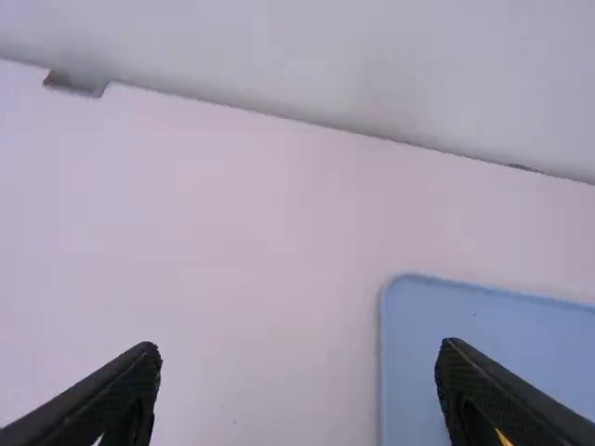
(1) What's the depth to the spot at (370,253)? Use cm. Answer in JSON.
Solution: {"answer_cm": 37.9}
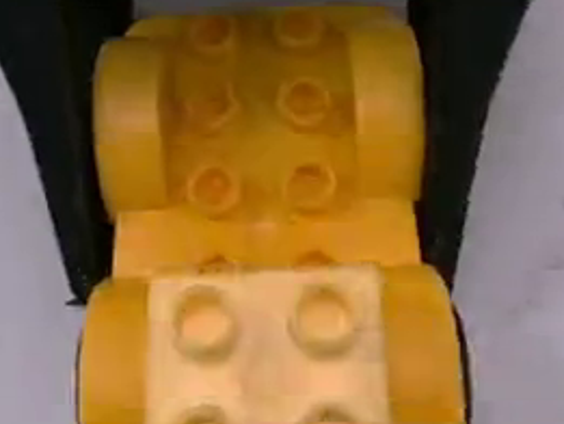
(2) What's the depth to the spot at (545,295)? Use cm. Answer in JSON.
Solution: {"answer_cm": 16.0}
